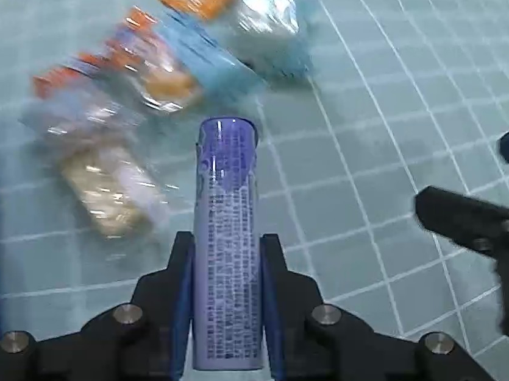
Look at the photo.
How wide should I open the fingers to get around the object seen at (225, 241)?

0.019 metres.

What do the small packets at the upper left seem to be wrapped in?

They seem to be wrapped in thin, shiny plastic, partly see-through.

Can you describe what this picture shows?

A black gripper is around a purple tube-shaped package with small printed text, above a grey-green surface with white grid lines where some blurry plastic-wrapped items lie.

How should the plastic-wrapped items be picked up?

Grip them gently so the wrapping doesn't tear and the contents aren't crushed.

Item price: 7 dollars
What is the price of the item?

The item costs 7 dollars.

